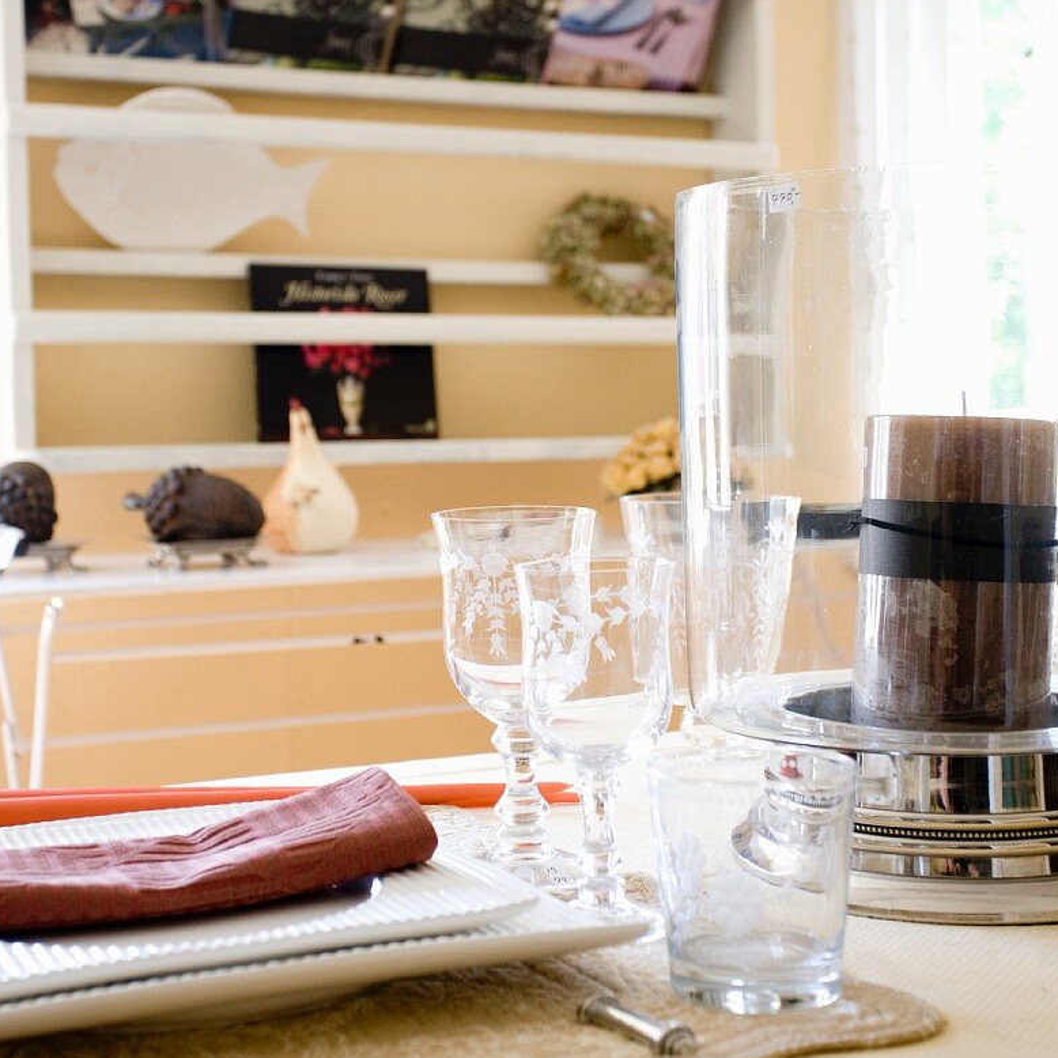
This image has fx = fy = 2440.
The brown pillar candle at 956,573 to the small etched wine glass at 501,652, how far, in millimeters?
228 mm
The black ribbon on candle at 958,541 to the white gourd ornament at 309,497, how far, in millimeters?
1497 mm
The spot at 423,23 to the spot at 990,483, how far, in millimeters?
1841 mm
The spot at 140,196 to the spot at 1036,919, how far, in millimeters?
1835 mm
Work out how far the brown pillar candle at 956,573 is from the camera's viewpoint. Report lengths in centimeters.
120.0 cm
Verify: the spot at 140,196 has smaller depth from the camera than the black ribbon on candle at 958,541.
No
